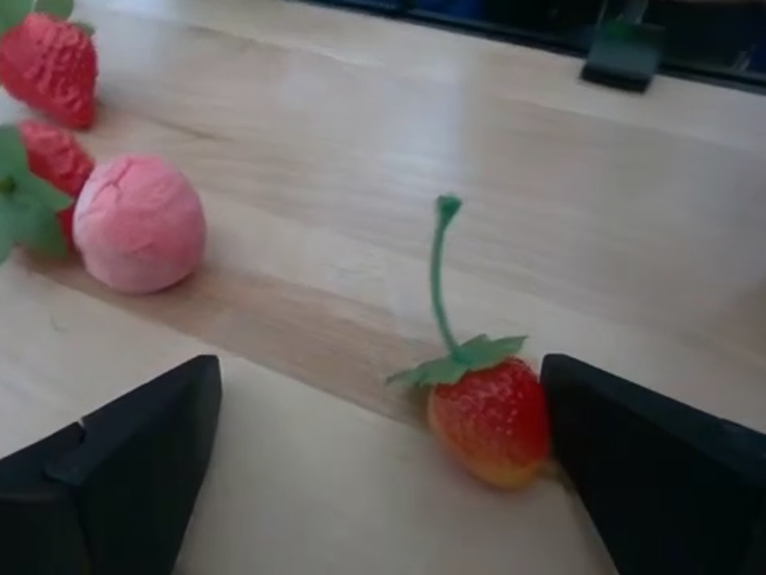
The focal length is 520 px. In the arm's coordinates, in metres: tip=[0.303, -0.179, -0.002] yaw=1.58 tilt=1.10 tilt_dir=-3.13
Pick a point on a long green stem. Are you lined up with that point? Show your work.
Long green stem: at (439, 285)
Going straight down, the gripper lands at: (383, 404)
Gap right in the picture ~ 0.016 m
Gap up in the picture ~ 0.034 m
Picture right, in the arm's axes = (cos(yaw), sin(yaw)) = (cos(1.58), sin(1.58)) = (-0.009, 1.000)
Picture up, in the arm's axes = (-sin(yaw), cos(yaw)) = (-1.000, -0.009)
Move = gap right * picture right + gap up * picture up = 0.016 * (-0.009, 1.000) + 0.034 * (-1.000, -0.009) = (-0.034, 0.016) m
New position = tip + move = (0.303, -0.179) + (-0.034, 0.016) = (0.269, -0.163) m
Distance to move = sqrt((-0.034)**2 + 0.016**2) = 0.038 m
Lined up (within 0.02 m)? 0.038 >= 0.02, so no
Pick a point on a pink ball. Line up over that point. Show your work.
Pink ball: at (139, 224)
Going straight down, the gripper lands at: (383, 404)
Gap right in the picture ~ -0.056 m
Gap up in the picture ~ 0.032 m
Picture right, in the arm's axes = (cos(yaw), sin(yaw)) = (cos(1.58), sin(1.58)) = (-0.009, 1.000)
Picture up, in the arm's axes = (-sin(yaw), cos(yaw)) = (-1.000, -0.009)
Move = gap right * picture right + gap up * picture up = -0.056 * (-0.009, 1.000) + 0.032 * (-1.000, -0.009) = (-0.031, -0.056) m
New position = tip + move = (0.303, -0.179) + (-0.031, -0.056) = (0.272, -0.235) m
Distance to move = sqrt((-0.031)**2 + (-0.056)**2) = 0.064 m
Lined up already (within 0.02 m)? 0.064 >= 0.02, so no
